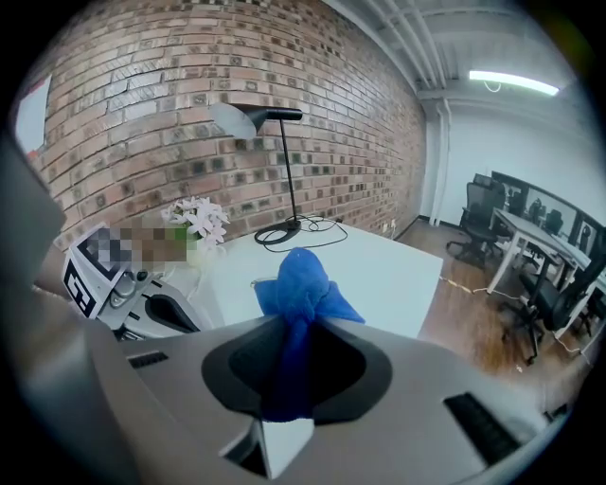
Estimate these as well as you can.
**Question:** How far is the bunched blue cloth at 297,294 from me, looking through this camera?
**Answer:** I'd say 101 mm.

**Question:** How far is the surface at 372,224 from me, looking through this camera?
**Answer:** I'd say 1268 mm.

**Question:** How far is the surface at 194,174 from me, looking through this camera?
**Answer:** I'd say 385 mm.

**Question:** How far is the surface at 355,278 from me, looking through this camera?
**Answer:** I'd say 310 mm.

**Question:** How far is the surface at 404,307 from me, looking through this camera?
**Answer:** I'd say 219 mm.

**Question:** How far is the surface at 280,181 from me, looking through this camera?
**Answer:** I'd say 591 mm.

